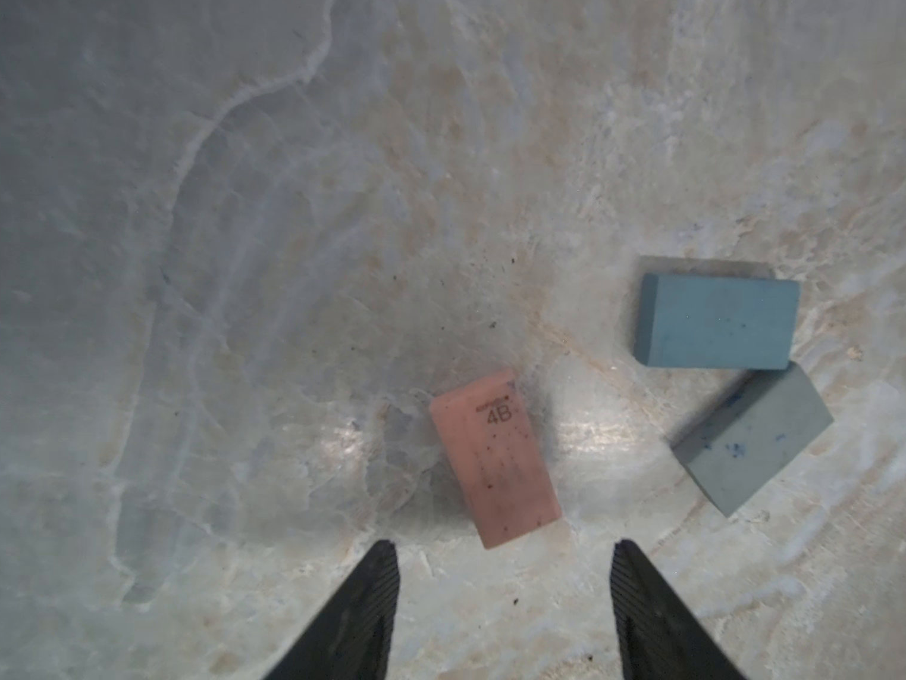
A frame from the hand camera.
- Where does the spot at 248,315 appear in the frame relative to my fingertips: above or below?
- The spot at 248,315 appears above the fingertips in the frame.
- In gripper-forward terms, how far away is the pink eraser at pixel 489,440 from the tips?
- 2.3 centimetres ahead.
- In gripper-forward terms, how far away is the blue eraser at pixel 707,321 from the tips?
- 3.8 centimetres ahead.
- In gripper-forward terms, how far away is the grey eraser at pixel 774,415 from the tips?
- 3.5 centimetres ahead.
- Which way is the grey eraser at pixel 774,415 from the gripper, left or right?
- Looks like right.
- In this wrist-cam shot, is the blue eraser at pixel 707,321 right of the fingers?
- Yes.
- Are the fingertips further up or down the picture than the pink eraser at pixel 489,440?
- In the picture, the fingertips appear further down.
